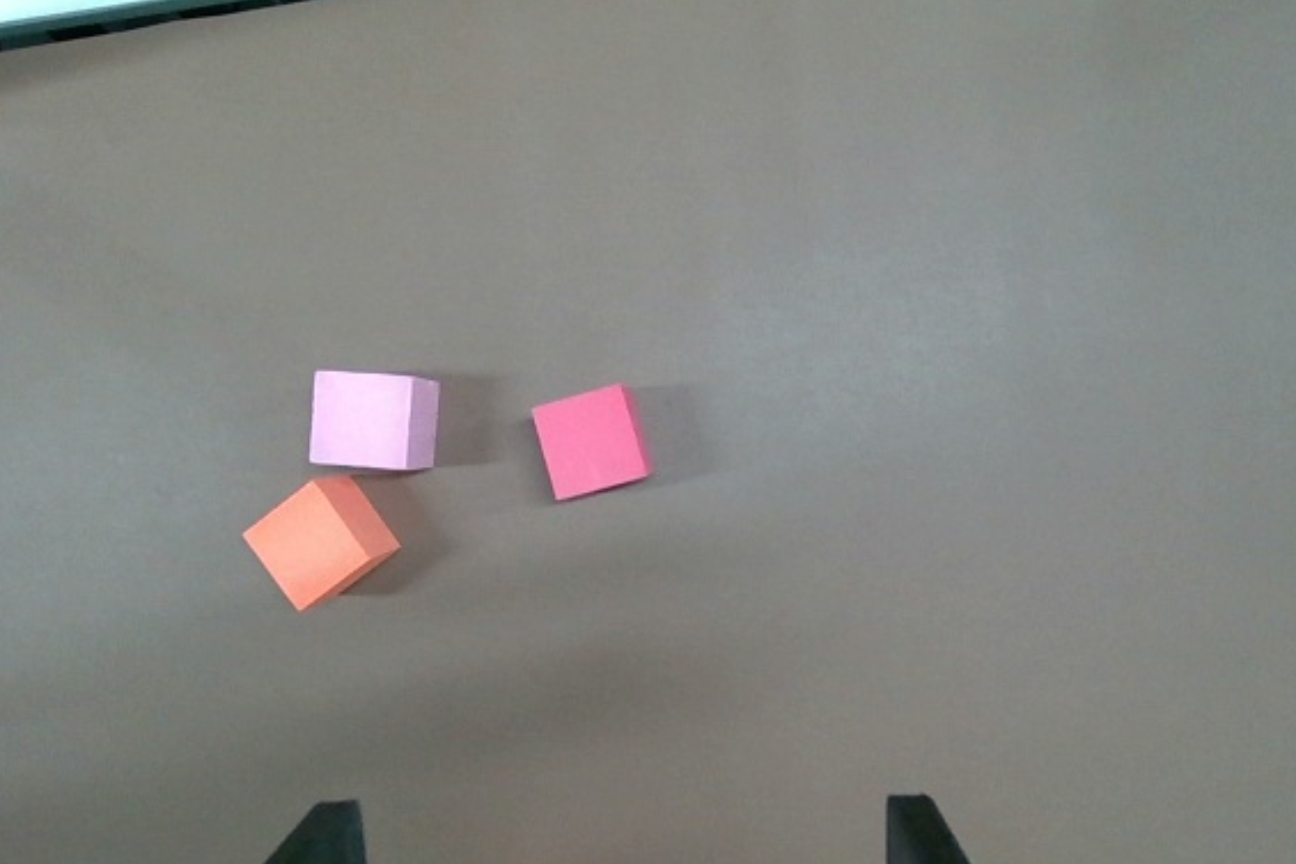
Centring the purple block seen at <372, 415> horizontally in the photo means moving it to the right.
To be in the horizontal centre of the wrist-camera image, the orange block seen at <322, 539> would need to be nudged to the right.
